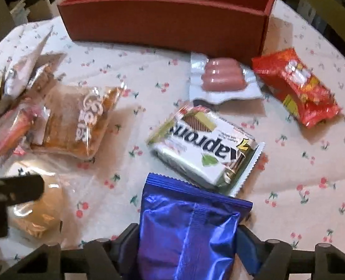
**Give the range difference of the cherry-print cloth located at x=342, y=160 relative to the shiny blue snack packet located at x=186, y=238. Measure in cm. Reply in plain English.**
Around 5.6 cm deeper.

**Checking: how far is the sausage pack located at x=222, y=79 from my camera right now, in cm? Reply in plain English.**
Around 22.6 cm.

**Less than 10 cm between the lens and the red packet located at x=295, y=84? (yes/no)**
No.

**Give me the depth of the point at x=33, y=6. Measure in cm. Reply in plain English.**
Roughly 65.4 cm.

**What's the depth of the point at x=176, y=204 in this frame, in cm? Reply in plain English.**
The point at x=176, y=204 sits about 13.9 cm away.

